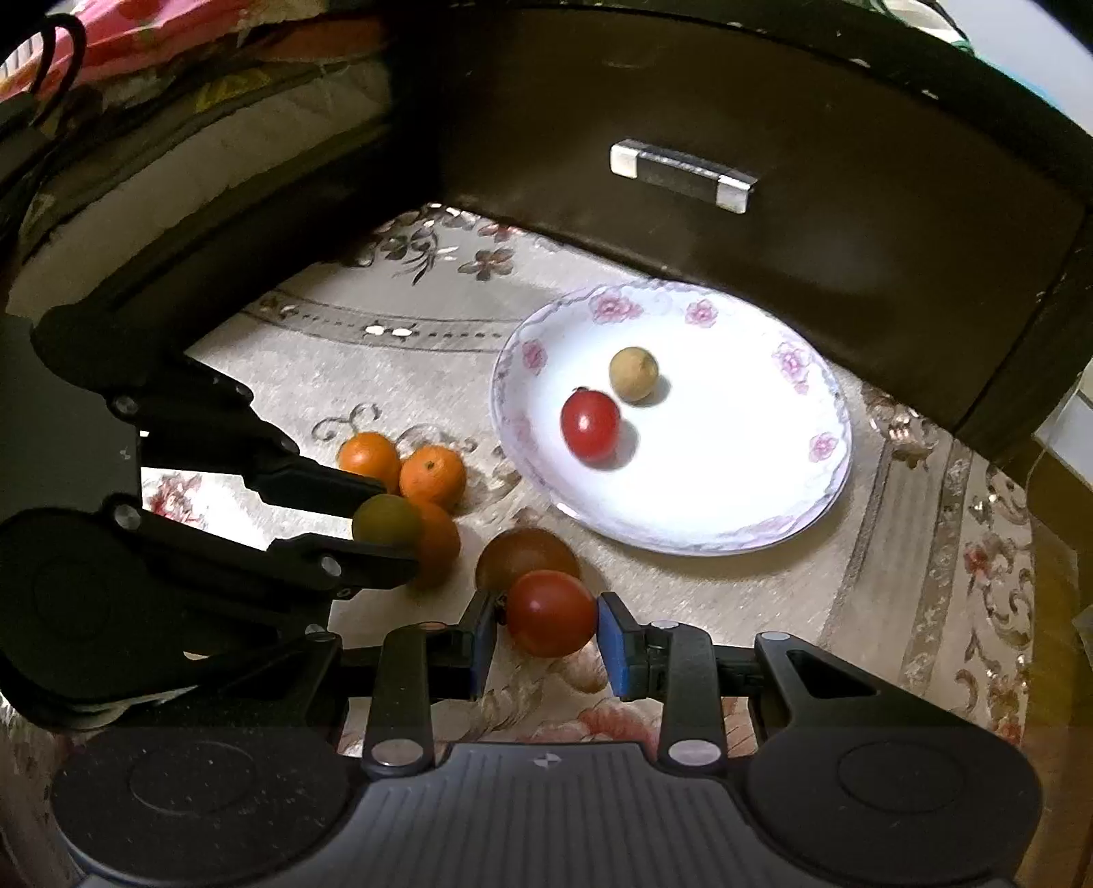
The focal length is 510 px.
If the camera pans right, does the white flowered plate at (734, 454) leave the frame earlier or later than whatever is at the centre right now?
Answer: later
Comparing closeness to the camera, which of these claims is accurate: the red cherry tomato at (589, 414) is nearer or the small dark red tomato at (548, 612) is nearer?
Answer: the small dark red tomato is nearer
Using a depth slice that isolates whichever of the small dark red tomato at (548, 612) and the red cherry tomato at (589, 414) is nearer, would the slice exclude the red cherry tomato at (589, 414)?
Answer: yes
